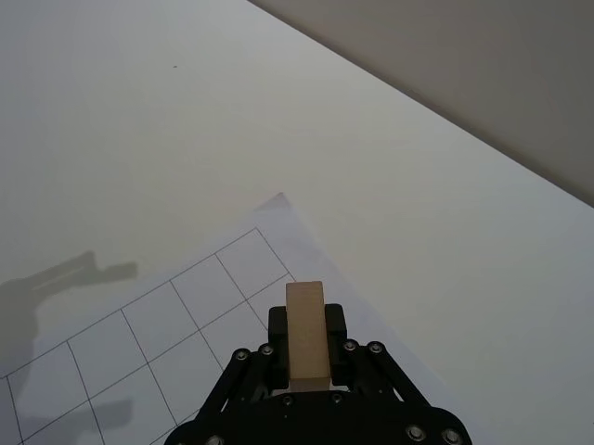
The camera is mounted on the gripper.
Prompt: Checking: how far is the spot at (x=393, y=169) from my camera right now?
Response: approximately 10.9 inches

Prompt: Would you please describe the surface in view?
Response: It is a plain, pale surface with a white sheet of paper marked with a grid of dark lines lying on it.

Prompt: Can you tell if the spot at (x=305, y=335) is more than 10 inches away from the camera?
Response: no

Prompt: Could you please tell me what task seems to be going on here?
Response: The gripper seems to be holding a wooden block above a sheet of paper with a grid on it, perhaps to move or place it.

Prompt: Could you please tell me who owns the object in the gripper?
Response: I'm sorry, but I can't tell who owns it from a photo.

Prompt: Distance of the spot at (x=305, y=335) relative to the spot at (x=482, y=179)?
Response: approximately 7.6 inches

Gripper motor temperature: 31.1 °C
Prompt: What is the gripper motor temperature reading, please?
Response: It is 31.1 °C.

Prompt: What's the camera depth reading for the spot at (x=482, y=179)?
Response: approximately 10.6 inches

